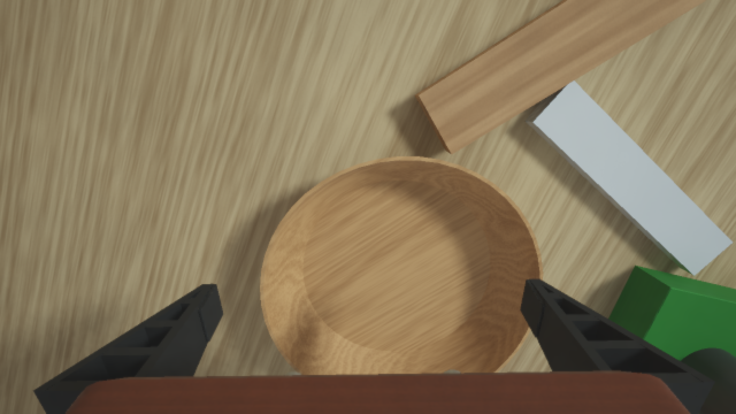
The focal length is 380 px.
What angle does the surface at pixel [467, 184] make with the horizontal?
Roughly 60 degrees.

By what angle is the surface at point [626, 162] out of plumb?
Roughly 90 degrees.

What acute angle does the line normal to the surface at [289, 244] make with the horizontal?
Roughly 32 degrees.

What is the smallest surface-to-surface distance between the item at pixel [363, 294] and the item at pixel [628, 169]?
Roughly 40 mm.

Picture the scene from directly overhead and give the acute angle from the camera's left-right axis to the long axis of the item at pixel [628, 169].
Roughly 40 degrees.

